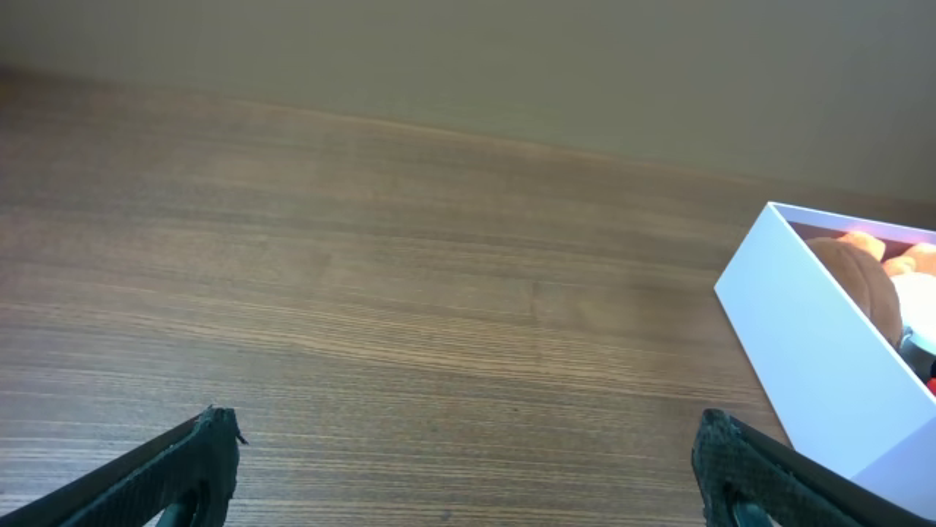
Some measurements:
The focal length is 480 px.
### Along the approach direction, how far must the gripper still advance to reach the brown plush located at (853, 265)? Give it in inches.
Estimated 8.4 in.

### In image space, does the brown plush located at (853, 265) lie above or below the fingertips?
The brown plush located at (853, 265) appears above the fingertips in the photo.

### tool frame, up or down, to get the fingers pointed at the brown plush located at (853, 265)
Shift down.

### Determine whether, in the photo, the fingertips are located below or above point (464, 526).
In the photo, the fingertips are above point (464, 526).

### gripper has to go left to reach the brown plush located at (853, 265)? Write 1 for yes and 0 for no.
0

